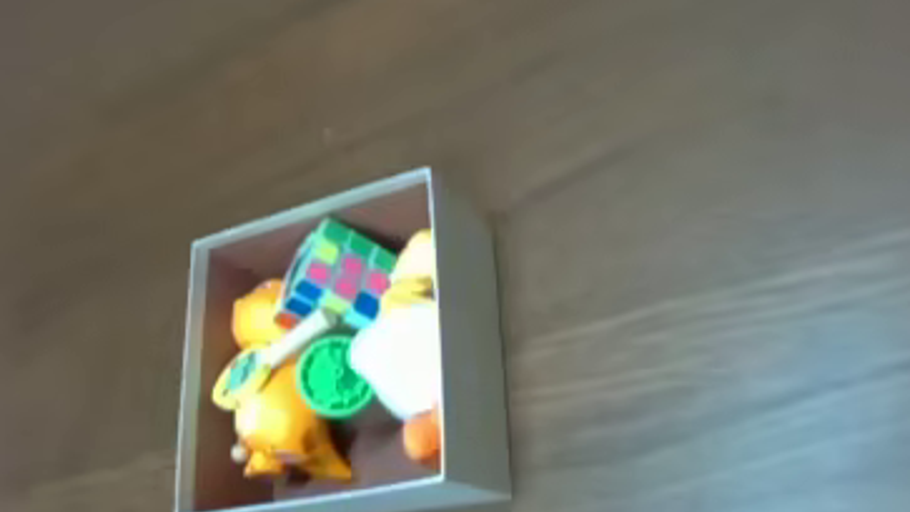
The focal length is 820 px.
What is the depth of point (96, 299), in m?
0.73
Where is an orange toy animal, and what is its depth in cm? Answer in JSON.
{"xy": [287, 440], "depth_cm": 51.9}
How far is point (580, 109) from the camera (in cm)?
57.1
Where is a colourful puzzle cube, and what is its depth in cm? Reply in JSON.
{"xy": [342, 267], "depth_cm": 53.1}
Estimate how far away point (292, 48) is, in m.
0.72
